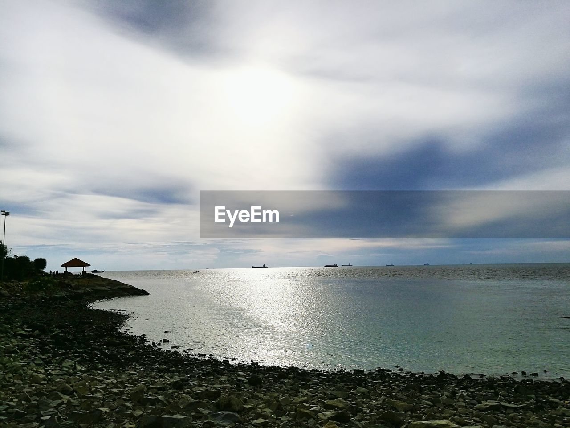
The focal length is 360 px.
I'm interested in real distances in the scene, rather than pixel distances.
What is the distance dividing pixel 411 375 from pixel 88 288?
71.2m

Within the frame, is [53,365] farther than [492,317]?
No

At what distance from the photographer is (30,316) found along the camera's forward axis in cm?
3522

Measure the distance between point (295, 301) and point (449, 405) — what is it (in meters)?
59.6

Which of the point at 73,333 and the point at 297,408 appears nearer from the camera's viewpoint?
the point at 297,408

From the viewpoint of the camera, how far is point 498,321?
40.7m

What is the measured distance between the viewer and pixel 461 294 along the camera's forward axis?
7812cm

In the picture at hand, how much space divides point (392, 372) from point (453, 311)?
1332 inches

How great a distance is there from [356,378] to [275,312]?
36.5 meters

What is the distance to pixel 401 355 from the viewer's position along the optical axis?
2580cm

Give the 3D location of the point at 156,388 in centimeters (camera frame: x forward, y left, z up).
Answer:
(1409, 503, -687)

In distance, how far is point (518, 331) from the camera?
1364 inches

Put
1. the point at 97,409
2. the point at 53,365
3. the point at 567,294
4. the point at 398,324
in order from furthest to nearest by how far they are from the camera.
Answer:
1. the point at 567,294
2. the point at 398,324
3. the point at 53,365
4. the point at 97,409

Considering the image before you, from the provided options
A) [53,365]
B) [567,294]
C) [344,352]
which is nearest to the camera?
[53,365]

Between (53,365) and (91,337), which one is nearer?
(53,365)

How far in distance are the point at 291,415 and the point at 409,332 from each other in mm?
26732

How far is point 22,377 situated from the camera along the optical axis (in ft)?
45.8

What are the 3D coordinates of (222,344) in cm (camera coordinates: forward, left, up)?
(2984, 521, -1085)

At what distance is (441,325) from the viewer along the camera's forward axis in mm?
38906

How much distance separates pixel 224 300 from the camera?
247 ft

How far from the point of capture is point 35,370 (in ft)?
50.8

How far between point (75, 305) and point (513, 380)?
175 ft

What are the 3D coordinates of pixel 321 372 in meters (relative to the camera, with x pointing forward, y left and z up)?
(20.77, -2.13, -9.17)
